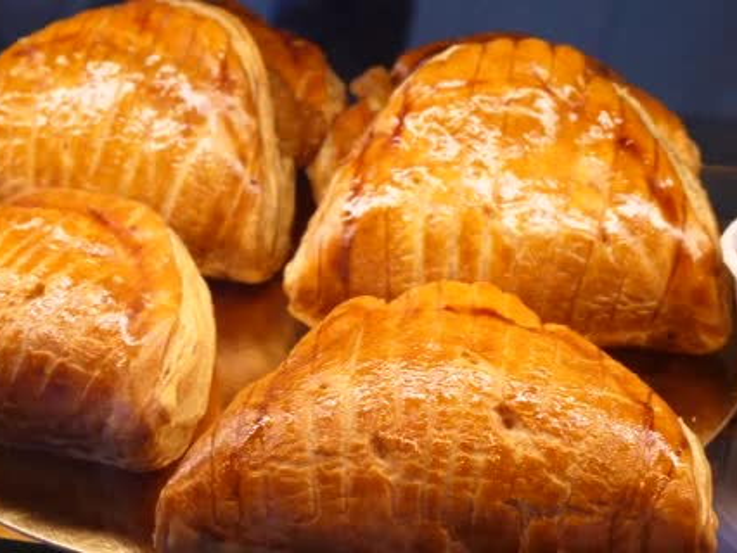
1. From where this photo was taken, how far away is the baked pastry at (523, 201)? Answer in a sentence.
That's 599 mm.
